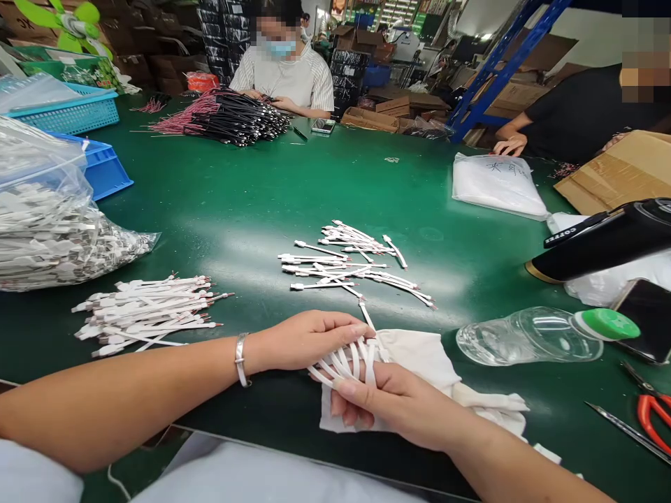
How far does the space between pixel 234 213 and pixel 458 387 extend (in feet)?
1.592

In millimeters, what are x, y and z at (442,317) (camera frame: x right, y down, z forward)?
(155, 129, 345)

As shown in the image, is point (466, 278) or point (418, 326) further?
point (466, 278)

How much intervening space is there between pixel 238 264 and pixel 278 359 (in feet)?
0.673

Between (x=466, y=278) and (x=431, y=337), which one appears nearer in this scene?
(x=431, y=337)

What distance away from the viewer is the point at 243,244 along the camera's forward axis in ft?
1.205

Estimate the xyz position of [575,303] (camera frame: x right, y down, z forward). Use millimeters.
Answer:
(421, 123, 444)

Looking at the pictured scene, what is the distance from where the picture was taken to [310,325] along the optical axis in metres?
0.213

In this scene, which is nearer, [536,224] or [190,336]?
[190,336]

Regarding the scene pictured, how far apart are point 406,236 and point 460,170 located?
17.51 inches

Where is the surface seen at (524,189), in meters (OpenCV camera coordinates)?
(0.511, -0.224, 0.665)

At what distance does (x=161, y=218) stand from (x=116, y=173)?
0.165 metres

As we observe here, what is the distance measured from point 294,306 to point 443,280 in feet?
0.862

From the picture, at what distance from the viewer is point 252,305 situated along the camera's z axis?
0.971ft

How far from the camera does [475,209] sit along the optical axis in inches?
24.57

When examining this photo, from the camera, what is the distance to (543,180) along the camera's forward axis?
84.6 cm

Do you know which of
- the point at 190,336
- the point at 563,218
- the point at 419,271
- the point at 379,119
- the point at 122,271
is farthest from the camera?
the point at 379,119

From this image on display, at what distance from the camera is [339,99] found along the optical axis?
205.0 centimetres

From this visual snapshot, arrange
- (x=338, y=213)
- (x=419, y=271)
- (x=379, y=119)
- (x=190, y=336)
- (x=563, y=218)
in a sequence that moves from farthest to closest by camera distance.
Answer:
(x=379, y=119), (x=563, y=218), (x=338, y=213), (x=419, y=271), (x=190, y=336)

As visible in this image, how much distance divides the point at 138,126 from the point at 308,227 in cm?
75.2

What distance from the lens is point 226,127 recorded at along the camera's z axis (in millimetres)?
628

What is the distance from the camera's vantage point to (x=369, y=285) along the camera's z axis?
0.358 m

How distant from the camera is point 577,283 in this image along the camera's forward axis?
0.448 m
